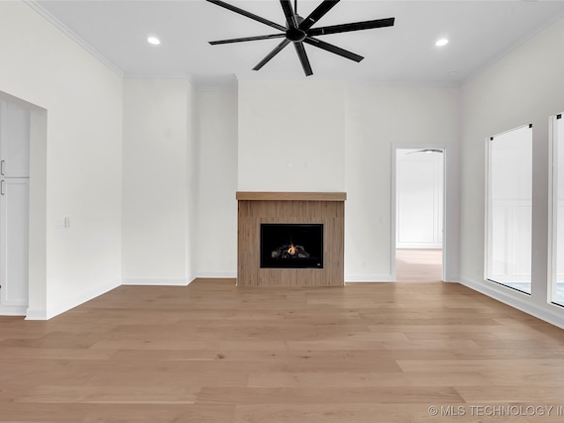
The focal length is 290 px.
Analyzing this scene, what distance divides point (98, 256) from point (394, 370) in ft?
12.5

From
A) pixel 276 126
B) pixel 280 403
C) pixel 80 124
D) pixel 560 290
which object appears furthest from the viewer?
pixel 276 126

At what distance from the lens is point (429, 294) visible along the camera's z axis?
12.9 ft

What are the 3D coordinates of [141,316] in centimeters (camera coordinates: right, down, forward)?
(-149, 112, 319)

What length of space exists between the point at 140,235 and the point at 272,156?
7.63 feet

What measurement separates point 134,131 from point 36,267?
2303 millimetres

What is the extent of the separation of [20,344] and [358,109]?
4.90 metres

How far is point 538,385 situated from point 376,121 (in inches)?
152

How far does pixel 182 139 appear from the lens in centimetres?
449

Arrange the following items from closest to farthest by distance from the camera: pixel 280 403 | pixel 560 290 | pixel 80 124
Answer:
pixel 280 403 → pixel 560 290 → pixel 80 124

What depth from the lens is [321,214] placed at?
4.53 meters

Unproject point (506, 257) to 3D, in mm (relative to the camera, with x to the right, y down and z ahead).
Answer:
(2901, 590, 3708)

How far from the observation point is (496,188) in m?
3.91

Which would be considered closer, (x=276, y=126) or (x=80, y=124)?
(x=80, y=124)

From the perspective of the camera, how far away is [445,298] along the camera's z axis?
3746mm

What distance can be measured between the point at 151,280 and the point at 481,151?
17.1 feet

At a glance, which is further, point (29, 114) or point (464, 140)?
point (464, 140)

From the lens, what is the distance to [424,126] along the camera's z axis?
4676 millimetres

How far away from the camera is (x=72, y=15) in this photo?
3.16m

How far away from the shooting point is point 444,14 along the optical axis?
2.96m

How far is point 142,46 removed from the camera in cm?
374

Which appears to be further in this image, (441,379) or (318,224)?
(318,224)

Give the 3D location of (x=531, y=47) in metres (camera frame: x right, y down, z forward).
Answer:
(2.80, -1.84, 3.20)
